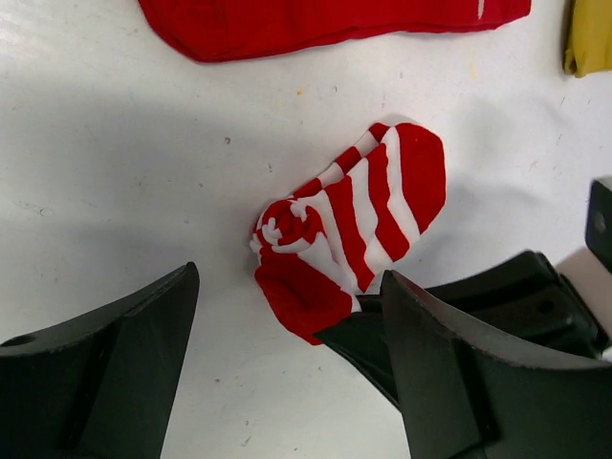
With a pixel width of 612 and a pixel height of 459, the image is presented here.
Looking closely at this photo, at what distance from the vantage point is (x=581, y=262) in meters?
0.189

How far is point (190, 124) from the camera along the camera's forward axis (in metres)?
0.155

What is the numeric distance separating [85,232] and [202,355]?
8.5 cm

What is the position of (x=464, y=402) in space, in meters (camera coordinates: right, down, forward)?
(0.031, 0.033, 0.073)

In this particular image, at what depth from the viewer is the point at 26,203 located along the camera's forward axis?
0.130 meters

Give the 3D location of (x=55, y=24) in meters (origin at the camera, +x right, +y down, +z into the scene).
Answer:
(-0.081, -0.067, 0.120)

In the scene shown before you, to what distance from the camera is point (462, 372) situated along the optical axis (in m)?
0.074

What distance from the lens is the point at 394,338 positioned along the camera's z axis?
0.130 meters

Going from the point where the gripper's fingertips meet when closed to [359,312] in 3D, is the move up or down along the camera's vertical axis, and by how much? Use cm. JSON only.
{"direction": "down", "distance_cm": 2.5}

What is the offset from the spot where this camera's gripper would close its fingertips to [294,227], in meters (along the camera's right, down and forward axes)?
(0.001, -0.020, 0.028)

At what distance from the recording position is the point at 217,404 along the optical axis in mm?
207

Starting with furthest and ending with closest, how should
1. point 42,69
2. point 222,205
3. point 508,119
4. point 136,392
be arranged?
1. point 508,119
2. point 222,205
3. point 42,69
4. point 136,392

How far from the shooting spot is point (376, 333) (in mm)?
194

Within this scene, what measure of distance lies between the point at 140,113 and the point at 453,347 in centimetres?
13.4

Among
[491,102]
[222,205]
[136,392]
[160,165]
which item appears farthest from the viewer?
[491,102]

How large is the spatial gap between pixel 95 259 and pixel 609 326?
0.727 feet

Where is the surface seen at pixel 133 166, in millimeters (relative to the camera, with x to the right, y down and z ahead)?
(-67, -26, 146)

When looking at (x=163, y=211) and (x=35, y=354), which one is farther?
(x=163, y=211)

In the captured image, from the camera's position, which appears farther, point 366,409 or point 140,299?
point 366,409

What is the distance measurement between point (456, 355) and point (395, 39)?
18.3cm

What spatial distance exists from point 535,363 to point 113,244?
0.147 meters

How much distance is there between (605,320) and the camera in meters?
0.166

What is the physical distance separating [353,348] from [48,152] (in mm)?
163

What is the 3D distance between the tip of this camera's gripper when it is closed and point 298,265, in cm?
2.9

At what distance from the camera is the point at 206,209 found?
170 mm

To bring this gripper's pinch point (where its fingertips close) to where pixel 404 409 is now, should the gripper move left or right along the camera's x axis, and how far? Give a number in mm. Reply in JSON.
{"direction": "right", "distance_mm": 37}

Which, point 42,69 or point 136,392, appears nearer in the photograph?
point 136,392
